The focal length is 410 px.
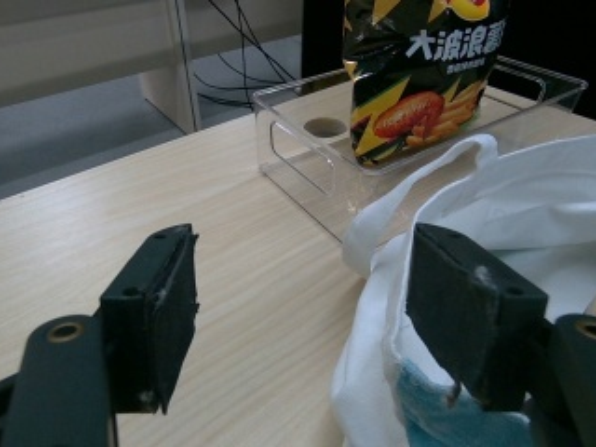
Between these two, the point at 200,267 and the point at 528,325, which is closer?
the point at 528,325

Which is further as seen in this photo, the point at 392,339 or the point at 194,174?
the point at 194,174

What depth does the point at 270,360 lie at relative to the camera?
245mm

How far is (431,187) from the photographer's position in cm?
38.0

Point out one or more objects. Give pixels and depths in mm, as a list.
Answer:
- bag (529, 213): 265 mm

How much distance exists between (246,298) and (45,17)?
52.58 inches

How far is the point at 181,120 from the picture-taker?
174.4cm

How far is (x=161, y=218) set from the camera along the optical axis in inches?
13.48

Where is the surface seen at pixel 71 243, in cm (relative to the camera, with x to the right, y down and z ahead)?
(-18.5, 1.6, 31.7)

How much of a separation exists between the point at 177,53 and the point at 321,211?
1400mm

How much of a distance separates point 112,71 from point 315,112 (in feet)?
4.121

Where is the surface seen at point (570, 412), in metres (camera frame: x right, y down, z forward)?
(0.037, 0.026, 0.057)

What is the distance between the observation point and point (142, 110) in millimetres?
1924

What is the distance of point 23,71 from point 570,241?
1475 mm

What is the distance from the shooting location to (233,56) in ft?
7.031

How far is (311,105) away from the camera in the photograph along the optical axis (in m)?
0.392

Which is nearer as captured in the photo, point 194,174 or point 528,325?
point 528,325

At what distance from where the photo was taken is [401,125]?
1.199 feet
